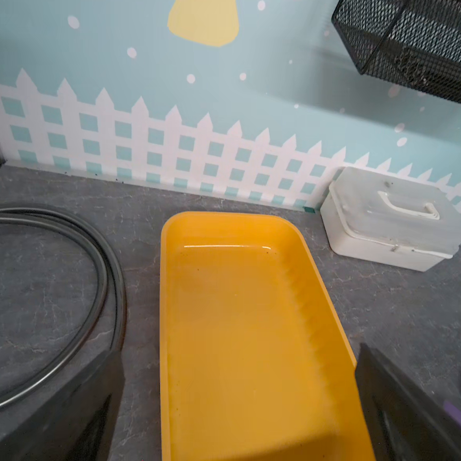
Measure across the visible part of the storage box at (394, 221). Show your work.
Actual size ≈ 17.9 cm
Endpoints: (385, 263), (404, 179)
Apparent size = sqrt((404 - 385)^2 + (263 - 179)^2) = 86 px
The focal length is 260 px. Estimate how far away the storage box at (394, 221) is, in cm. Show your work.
Distance from the camera = focal length * actual size / apparent size = 260 * 17.9 / 86 = 54.1 cm
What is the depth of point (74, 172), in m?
0.557
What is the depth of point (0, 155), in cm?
50.5
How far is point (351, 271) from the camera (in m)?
0.555
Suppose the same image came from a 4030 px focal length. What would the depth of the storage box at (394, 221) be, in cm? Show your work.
Distance from the camera = focal length * actual size / apparent size = 4030 * 17.9 / 86 = 838.8 cm
